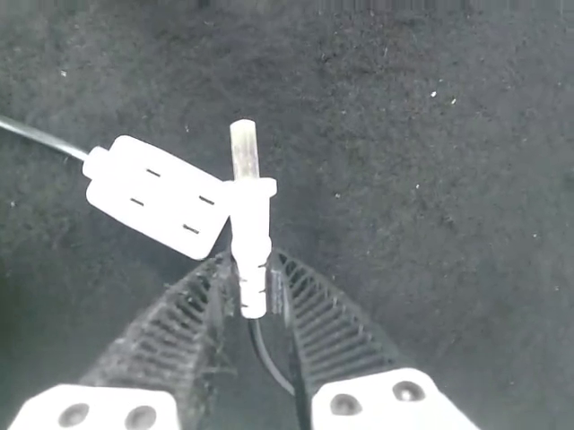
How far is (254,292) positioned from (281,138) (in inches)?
2.98

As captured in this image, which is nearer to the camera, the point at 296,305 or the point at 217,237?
the point at 296,305

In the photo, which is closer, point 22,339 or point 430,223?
point 22,339

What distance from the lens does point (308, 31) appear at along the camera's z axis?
0.588 ft

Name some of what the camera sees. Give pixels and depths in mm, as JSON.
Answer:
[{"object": "white plug", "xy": [248, 215], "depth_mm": 116}, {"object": "outlet socket", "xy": [157, 196], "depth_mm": 153}]

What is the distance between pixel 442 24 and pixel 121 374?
19.1 cm

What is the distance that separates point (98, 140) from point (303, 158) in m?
0.084

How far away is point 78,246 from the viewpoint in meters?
0.161

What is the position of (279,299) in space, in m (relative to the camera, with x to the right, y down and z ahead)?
(-0.001, 0.026, 0.116)

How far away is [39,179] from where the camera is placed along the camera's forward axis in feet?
0.527

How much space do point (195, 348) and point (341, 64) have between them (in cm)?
14.0

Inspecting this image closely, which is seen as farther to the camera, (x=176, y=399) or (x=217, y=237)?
(x=217, y=237)

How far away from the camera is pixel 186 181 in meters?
0.154

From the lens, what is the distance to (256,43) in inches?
6.92

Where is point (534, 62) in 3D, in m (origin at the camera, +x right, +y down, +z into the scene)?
(0.120, -0.070, 0.194)

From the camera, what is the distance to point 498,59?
0.191 m

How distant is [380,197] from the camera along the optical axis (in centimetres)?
18.0

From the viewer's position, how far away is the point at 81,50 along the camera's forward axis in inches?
6.51
